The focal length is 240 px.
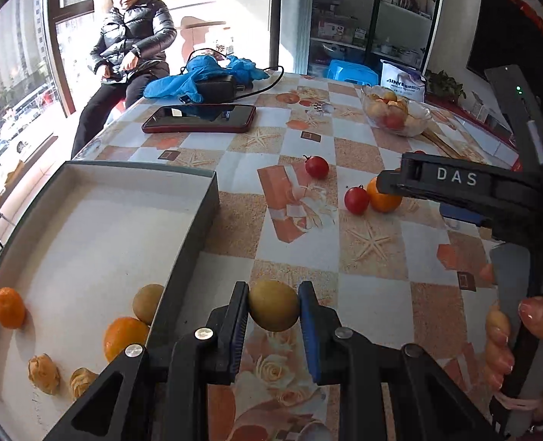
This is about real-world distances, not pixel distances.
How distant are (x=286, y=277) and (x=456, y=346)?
15.5 centimetres

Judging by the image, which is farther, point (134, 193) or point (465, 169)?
point (134, 193)

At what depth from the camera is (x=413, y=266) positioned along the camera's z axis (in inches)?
6.70

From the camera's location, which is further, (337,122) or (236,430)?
(337,122)

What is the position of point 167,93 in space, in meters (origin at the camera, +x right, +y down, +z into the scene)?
(-0.184, -0.228, 0.345)

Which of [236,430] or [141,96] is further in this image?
[141,96]

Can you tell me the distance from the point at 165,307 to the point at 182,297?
2.7 cm

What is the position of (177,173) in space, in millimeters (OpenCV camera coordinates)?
(-80, -40, 185)

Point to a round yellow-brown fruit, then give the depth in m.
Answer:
(273, 304), 0.097 m

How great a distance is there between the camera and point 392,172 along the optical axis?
151 mm

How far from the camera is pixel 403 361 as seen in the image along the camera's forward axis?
5.3 centimetres

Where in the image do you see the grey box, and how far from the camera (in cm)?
(187, 245), 14.1 cm

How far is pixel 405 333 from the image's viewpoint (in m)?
0.135

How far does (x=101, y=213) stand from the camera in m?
0.187

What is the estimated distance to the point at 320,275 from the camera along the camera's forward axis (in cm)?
16.4

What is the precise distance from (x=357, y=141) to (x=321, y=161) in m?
0.107

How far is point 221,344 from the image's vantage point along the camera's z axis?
0.217 ft

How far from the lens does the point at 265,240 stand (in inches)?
7.15

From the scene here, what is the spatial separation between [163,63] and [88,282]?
4.471 ft
